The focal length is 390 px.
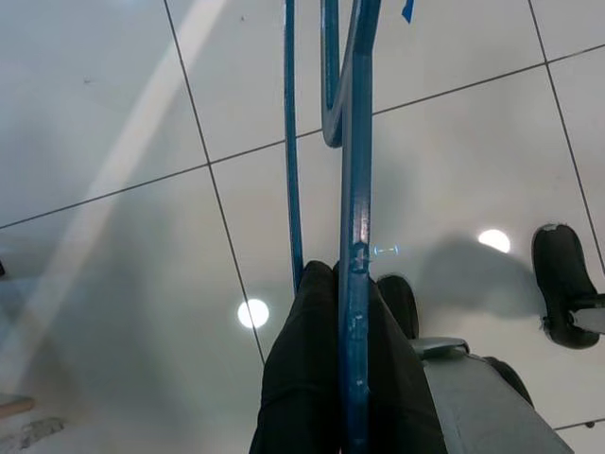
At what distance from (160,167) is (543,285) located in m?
0.691

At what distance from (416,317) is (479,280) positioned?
0.124 metres

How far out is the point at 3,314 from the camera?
0.774 m

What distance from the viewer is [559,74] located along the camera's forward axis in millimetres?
615

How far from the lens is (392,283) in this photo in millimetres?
627

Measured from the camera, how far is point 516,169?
624 mm

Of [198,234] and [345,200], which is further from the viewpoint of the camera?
[198,234]

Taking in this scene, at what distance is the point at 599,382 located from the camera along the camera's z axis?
2.010 feet

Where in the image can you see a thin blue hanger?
(355, 143)

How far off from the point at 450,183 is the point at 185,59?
52.3 centimetres

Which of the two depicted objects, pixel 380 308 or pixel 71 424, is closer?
pixel 380 308

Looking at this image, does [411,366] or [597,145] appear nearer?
[411,366]

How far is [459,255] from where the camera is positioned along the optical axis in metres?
0.635

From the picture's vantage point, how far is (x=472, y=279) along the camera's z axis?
63.3 cm

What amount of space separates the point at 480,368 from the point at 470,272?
0.395m

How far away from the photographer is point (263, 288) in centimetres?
68.6

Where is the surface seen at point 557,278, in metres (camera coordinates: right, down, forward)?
(0.395, 0.081, 0.588)

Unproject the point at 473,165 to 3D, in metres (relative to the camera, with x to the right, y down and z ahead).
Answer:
(0.282, -0.101, 0.631)
